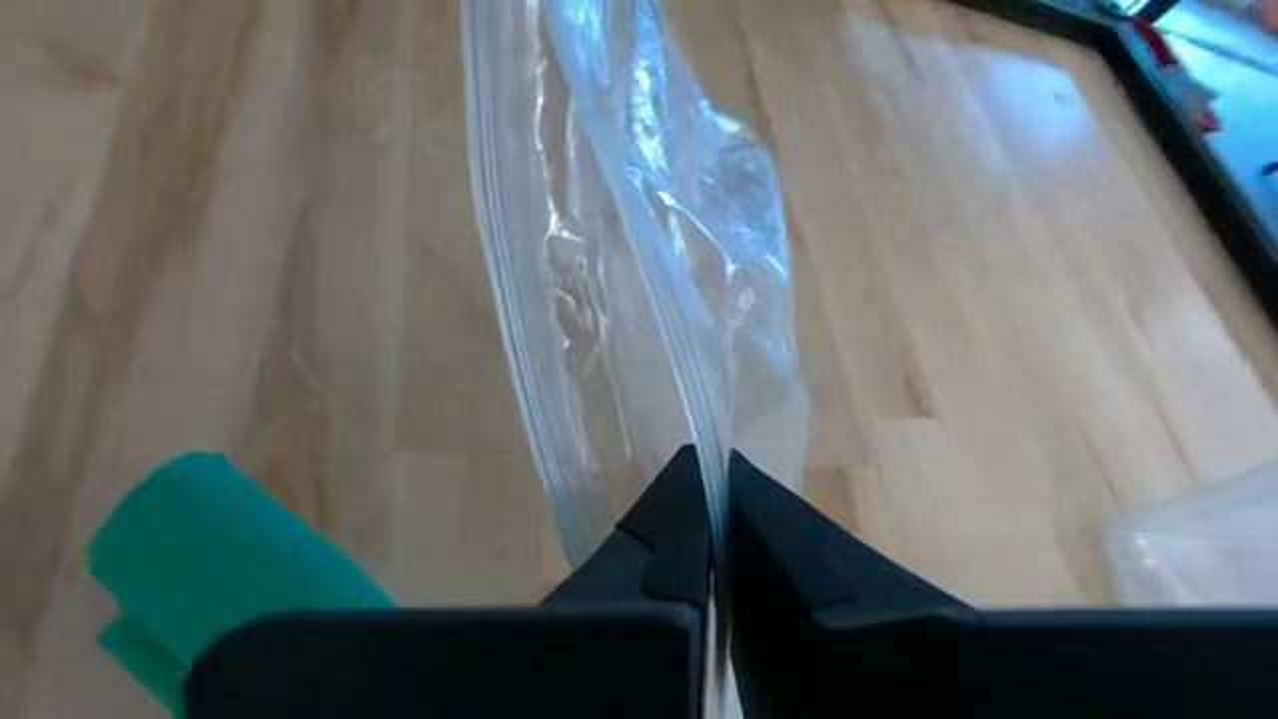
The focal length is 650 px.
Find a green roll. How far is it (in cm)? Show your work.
Location: (210, 560)
Endpoints: (136, 679), (292, 516)
Apparent size = sqrt((292 - 136)**2 + (679 - 516)**2) = 226 px
Physical size ~ 4.9 cm
Distance = focal length * physical size / apparent size = 650 * 4.9 / 226 = 14.1 cm
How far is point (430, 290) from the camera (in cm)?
22.5
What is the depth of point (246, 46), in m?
0.246
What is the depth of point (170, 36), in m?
0.236
